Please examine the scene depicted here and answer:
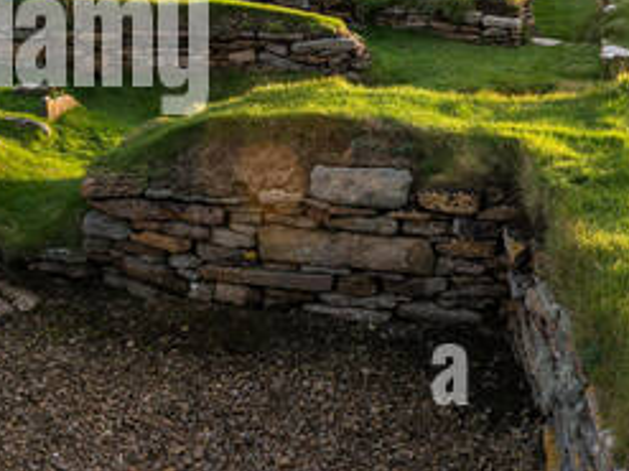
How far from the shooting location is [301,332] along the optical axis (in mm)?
10710

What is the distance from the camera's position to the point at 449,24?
23.7 m

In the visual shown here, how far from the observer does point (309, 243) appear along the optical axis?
424 inches

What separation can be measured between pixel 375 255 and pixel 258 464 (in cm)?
248

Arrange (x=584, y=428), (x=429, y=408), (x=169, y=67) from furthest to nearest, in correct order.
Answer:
(x=169, y=67)
(x=429, y=408)
(x=584, y=428)

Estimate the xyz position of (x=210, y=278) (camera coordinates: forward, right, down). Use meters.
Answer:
(10.95, -0.91, 0.35)

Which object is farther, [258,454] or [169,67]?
[169,67]

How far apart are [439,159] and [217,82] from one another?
977cm

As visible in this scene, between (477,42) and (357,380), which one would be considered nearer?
(357,380)

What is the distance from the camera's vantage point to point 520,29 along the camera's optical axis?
23548 millimetres

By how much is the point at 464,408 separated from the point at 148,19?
12156 millimetres

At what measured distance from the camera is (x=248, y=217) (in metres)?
10.8

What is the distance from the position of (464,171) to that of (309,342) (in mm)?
1827

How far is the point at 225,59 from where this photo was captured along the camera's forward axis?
20.6 meters

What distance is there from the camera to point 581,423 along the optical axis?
8.38 meters

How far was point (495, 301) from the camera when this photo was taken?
10.9 meters

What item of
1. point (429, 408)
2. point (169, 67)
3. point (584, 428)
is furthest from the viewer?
point (169, 67)

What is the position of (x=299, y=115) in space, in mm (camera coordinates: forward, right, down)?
(11162, -188, -1000)

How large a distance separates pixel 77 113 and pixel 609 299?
927 cm

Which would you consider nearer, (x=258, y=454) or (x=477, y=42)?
(x=258, y=454)

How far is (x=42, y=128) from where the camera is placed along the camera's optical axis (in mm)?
15138

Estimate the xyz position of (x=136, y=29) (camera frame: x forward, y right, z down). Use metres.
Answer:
(20.36, -2.84, -3.20)

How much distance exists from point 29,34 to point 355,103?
9.69 metres
